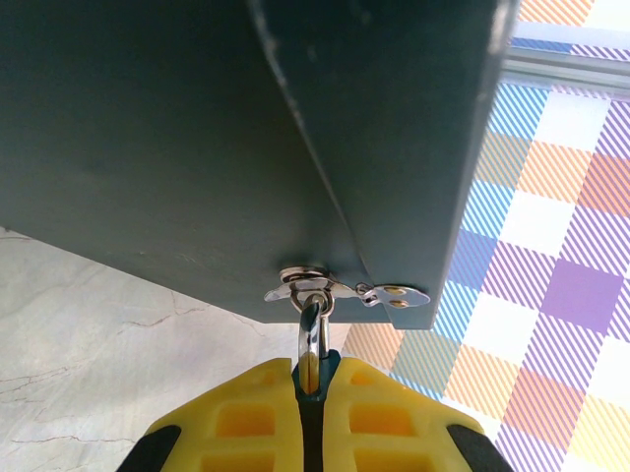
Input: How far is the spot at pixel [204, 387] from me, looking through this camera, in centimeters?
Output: 24.6 centimeters
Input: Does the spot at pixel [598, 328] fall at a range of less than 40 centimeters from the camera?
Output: No
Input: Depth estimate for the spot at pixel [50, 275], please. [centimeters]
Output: 12.7 centimeters
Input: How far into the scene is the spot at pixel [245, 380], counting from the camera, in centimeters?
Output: 7.9 centimeters
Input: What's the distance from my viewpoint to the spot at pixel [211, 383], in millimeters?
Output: 252 millimeters
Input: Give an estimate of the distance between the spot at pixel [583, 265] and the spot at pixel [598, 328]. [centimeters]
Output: 9.3 centimeters
